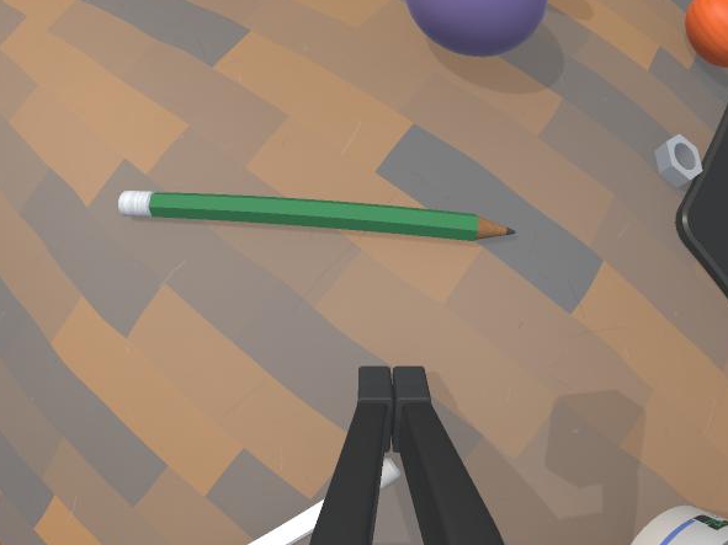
Camera distance of the pencil at column 311, row 214? No need to be exact.
6 inches
What distance separates the nut at column 683, row 155 from the camera? No need to be exact.
6 inches
I'd like the distance from the camera to the point at column 266, row 153. No need to be exact.
6 inches
Work out how far the ball at column 477, row 15 is from the camera's viewpoint. No need to be exact.
5 inches
Camera-to-point at column 280, row 249 range? No need to be exact.
6 inches
